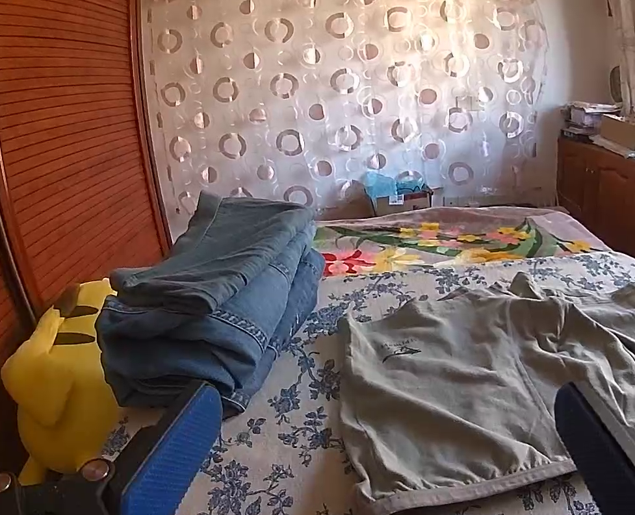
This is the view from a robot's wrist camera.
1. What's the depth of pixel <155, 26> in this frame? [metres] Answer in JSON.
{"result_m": 1.86}
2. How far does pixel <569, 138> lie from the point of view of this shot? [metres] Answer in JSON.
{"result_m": 1.89}
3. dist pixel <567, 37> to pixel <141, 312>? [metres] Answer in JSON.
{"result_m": 2.50}
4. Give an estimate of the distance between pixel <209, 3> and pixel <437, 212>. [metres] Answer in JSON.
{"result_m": 1.64}
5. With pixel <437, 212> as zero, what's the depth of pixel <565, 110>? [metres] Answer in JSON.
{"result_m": 0.44}
